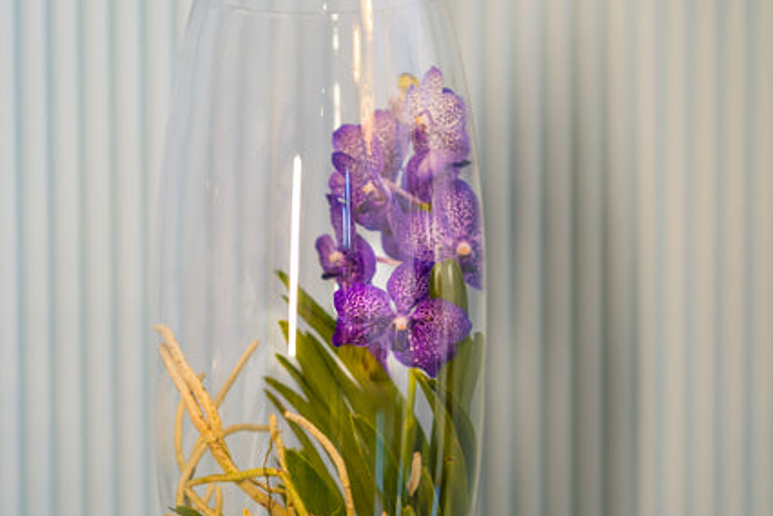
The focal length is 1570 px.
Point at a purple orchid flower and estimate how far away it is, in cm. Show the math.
Position in the image: (401, 320)
Endpoints: (334, 304), (465, 337)
Span in the image = √((465 - 334)² + (337 - 304)²) = 135 px
Actual span ≈ 7.7 cm
Distance = focal length · actual span / span in the image = 1570 · 7.7 / 135 = 89.5 cm
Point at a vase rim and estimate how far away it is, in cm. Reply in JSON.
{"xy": [251, 2], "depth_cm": 91.0}
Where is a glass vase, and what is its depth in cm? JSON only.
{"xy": [322, 442], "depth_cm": 90.0}
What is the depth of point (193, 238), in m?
0.921
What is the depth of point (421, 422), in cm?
91.5
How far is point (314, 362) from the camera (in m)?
0.898
